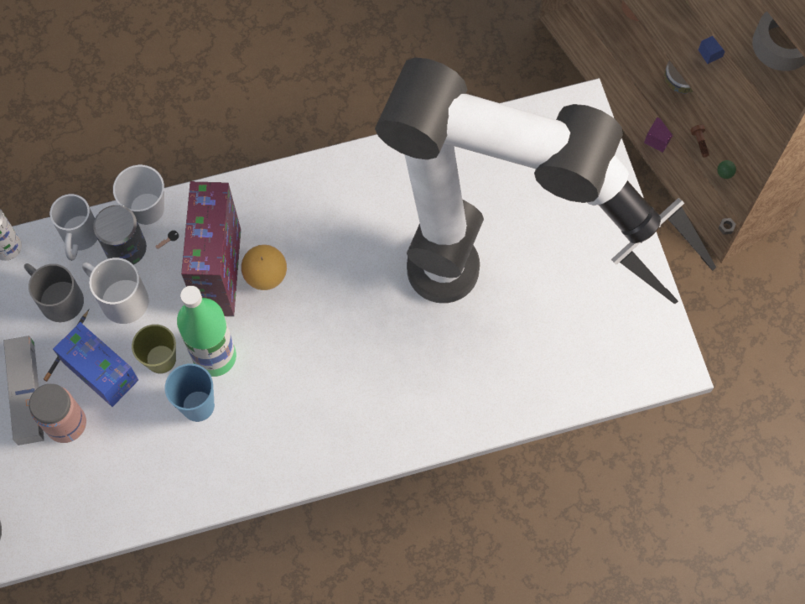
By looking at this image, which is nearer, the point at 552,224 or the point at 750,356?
the point at 552,224

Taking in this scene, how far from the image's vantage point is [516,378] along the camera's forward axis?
8.183 feet

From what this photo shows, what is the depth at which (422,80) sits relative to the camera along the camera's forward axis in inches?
78.53

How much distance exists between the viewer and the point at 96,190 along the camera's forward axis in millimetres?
3344

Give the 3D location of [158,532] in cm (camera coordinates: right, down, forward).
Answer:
(-40.5, 38.1, 240.3)

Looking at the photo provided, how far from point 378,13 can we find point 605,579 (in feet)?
4.733

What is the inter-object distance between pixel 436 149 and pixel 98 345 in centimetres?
75.7

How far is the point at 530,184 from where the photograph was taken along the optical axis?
2621 mm

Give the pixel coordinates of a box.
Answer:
(22, 388)

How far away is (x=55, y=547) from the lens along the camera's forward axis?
7.856 feet

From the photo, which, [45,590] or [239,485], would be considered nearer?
[239,485]

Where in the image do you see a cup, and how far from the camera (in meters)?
(141, 193), 2.605 meters

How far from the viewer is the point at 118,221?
8.124 feet

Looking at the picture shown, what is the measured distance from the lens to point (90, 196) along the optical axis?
3.338 m

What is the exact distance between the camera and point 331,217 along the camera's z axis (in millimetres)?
2598

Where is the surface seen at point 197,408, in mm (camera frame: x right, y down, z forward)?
(-333, 172, 2358)

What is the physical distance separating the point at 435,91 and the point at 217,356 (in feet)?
2.165

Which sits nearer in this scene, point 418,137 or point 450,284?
point 418,137

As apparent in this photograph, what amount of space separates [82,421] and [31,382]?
0.369 ft
